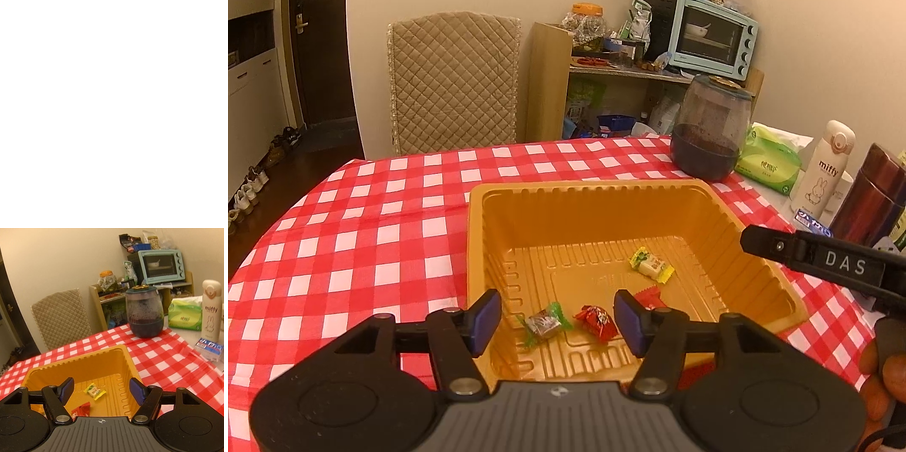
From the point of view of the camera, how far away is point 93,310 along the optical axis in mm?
1268

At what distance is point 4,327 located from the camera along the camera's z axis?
2.202 meters

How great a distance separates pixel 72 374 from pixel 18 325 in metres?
3.083

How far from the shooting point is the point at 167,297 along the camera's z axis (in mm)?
1021

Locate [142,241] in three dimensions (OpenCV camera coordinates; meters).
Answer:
(0.336, -1.032, 1.084)

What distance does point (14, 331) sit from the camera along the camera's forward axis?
2.498 m

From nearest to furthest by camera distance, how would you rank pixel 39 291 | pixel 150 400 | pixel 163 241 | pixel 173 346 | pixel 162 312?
1. pixel 150 400
2. pixel 173 346
3. pixel 162 312
4. pixel 163 241
5. pixel 39 291

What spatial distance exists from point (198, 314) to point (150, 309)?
18.5 centimetres

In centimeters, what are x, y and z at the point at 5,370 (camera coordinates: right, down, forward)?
(-190.8, 53.0, 179.8)

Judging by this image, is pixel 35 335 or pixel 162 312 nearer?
pixel 162 312

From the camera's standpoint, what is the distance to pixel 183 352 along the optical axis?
32.6 centimetres

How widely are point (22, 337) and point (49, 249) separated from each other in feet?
8.182

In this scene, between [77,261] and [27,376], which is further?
[77,261]

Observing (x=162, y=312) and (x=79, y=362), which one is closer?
(x=79, y=362)

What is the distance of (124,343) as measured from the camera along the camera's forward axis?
1.460 ft

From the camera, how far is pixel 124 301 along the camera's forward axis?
131.1 cm

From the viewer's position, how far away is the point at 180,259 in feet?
3.073

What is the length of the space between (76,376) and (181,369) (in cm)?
26.0

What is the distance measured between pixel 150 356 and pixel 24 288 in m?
1.281

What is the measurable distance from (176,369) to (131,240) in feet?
4.206

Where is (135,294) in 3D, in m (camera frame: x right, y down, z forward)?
(0.072, -0.139, 0.388)

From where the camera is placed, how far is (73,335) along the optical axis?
1.088 metres

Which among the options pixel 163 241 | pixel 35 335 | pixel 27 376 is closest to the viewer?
pixel 27 376
